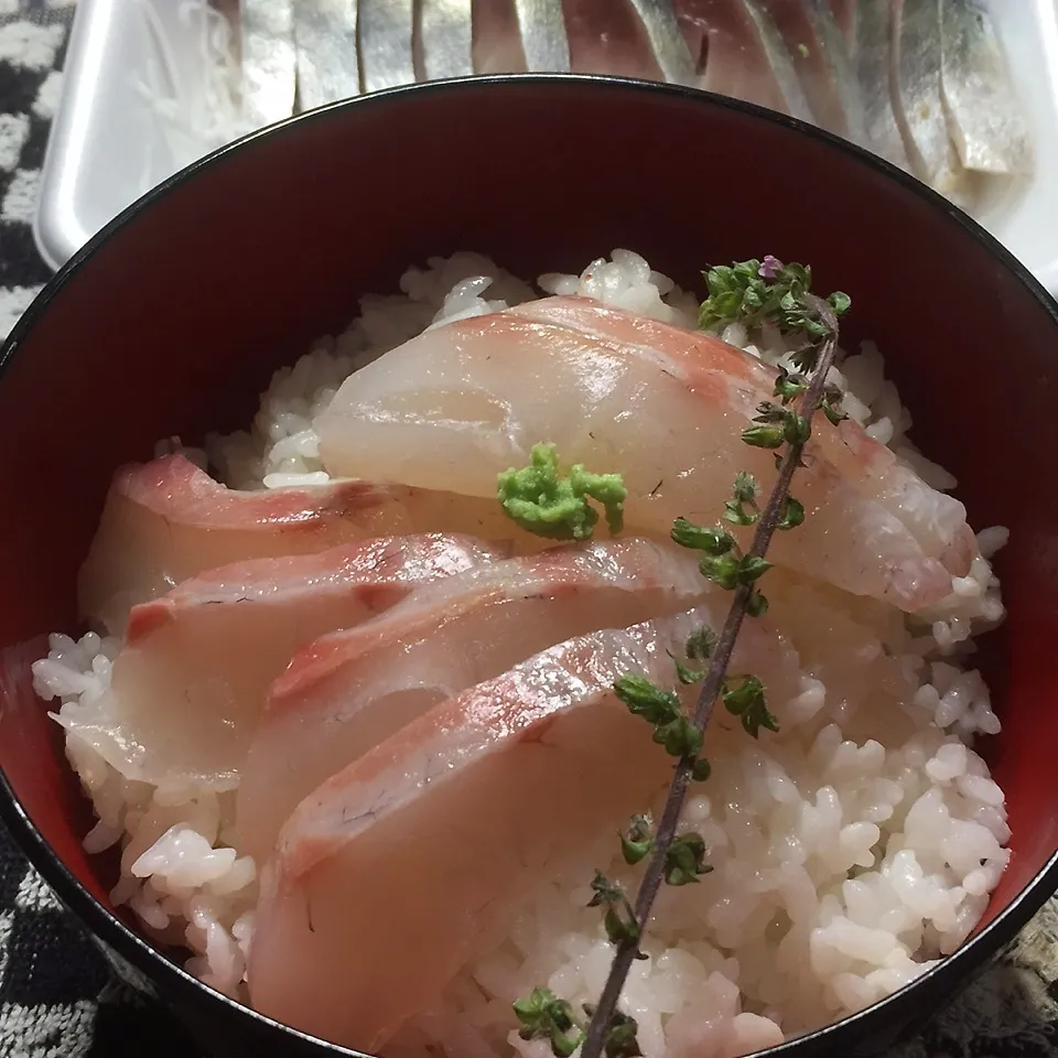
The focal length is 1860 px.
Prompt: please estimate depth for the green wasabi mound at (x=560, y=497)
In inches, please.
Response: Roughly 8.7 inches from the viewpoint.

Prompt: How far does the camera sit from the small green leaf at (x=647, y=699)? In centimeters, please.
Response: The small green leaf at (x=647, y=699) sits about 19.4 centimeters away.

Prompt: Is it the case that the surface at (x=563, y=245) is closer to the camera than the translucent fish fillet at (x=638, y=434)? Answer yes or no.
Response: no

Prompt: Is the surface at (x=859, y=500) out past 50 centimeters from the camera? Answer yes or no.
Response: no

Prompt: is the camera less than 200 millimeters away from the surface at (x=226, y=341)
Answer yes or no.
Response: no

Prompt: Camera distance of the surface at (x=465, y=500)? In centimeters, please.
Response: About 23.4 centimeters from the camera.

